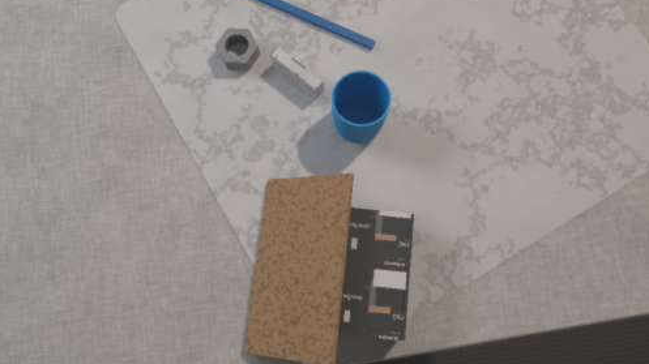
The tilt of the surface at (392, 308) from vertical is 90°.
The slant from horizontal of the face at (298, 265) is 36°.
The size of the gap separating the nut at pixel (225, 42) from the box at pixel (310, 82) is 19 mm.
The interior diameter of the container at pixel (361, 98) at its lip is 52 mm.
